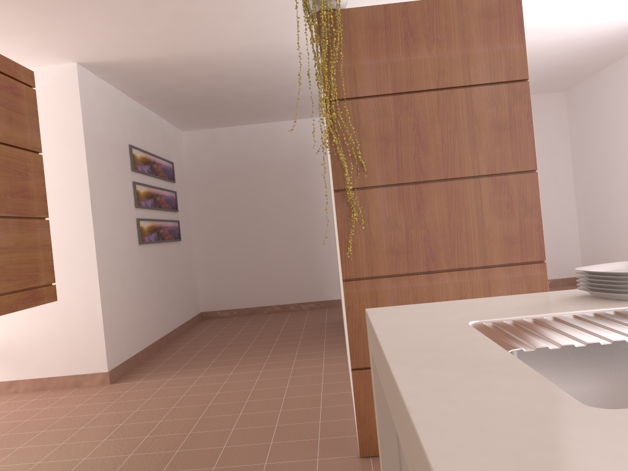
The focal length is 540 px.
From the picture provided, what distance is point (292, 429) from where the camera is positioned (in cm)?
287

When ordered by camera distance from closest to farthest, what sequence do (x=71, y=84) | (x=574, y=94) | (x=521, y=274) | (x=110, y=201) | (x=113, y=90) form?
1. (x=521, y=274)
2. (x=71, y=84)
3. (x=110, y=201)
4. (x=113, y=90)
5. (x=574, y=94)

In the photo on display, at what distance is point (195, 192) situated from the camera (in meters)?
7.19

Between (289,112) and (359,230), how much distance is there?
4523mm

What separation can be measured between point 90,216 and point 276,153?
3.33 metres

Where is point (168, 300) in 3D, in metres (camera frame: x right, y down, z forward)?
(-1.57, 0.70, 5.87)

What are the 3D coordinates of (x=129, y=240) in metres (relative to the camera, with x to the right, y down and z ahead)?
(-1.67, 0.05, 4.91)

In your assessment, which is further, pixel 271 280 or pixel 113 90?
pixel 271 280

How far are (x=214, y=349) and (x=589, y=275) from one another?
425 cm

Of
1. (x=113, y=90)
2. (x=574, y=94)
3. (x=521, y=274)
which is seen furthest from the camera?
(x=574, y=94)

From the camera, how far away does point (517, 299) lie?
4.78 feet

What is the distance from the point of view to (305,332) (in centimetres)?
559

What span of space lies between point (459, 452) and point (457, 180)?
1966 millimetres

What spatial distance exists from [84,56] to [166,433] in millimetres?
2815

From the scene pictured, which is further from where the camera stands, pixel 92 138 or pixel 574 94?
pixel 574 94

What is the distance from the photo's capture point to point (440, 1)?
2.39m

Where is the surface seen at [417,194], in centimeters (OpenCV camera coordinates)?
(46, -18, 241)

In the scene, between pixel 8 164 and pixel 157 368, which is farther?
pixel 157 368

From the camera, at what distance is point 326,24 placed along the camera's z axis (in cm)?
239

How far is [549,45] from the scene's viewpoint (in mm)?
4951

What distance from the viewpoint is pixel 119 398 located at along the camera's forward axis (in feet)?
12.4

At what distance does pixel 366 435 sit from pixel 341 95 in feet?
4.98

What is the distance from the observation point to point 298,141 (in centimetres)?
713
